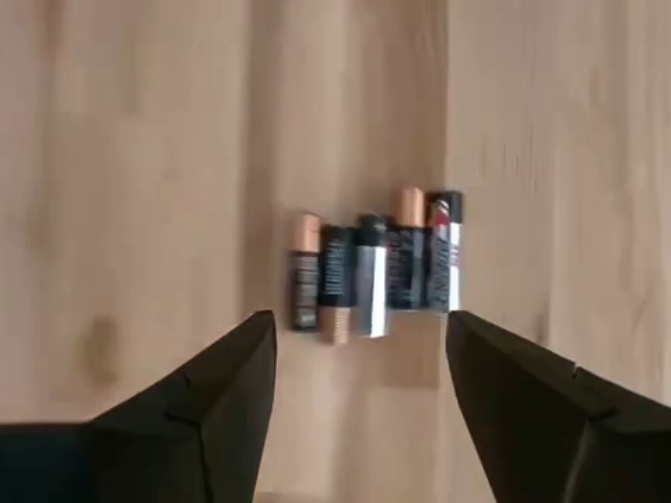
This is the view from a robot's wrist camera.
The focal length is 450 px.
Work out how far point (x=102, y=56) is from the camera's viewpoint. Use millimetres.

approx. 200 mm

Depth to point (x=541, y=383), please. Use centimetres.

approx. 6.9 cm

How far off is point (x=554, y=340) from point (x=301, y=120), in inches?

approx. 5.3 in

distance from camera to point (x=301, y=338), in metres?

approx. 0.190 m

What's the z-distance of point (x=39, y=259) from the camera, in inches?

approx. 7.9 in

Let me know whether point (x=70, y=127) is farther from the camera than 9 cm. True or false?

true

